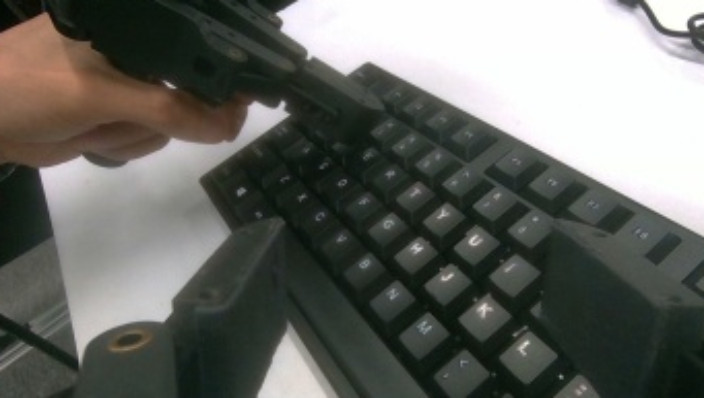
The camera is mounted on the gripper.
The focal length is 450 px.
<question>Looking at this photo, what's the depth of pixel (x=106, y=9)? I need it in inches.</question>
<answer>It's about 6.7 inches away.</answer>
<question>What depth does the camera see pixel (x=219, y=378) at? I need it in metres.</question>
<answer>0.070 metres from the camera.</answer>
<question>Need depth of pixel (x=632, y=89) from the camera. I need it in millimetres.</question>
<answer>Depth: 228 millimetres.</answer>
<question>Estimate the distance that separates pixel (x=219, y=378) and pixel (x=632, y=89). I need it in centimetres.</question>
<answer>~24.6 centimetres</answer>
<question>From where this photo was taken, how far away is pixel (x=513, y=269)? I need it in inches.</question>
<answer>It's roughly 6.1 inches from the lens.</answer>
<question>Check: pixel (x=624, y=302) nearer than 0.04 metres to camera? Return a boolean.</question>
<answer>False</answer>
